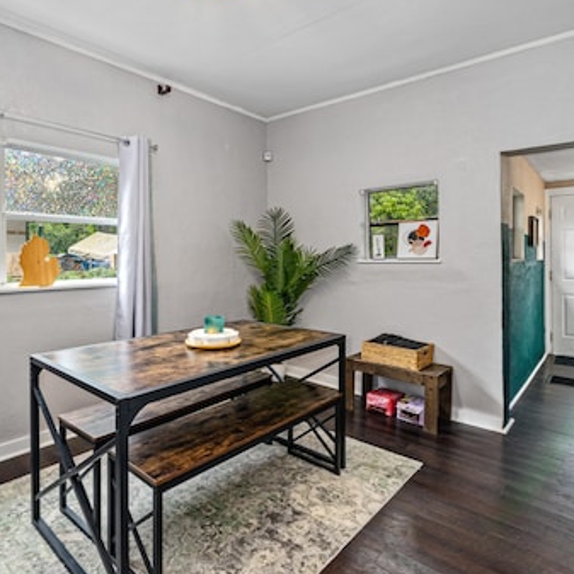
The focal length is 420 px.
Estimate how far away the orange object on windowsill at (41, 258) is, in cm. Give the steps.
Opposite edges: (36, 234), (36, 286)
Actual size ≈ 35.1 cm
Apparent size = 286 − 234 = 52 px
Depth = focal length × actual size ÷ apparent size = 420 × 35.1 ÷ 52 = 283.5 cm
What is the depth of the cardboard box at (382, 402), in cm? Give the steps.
Opposite edges: (365, 395), (397, 405)
Actual size ≈ 26.6 cm
Apparent size = √((397 − 365)² + (405 − 395)²) = 34 px
Depth = focal length × actual size ÷ apparent size = 420 × 26.6 ÷ 34 = 328.6 cm
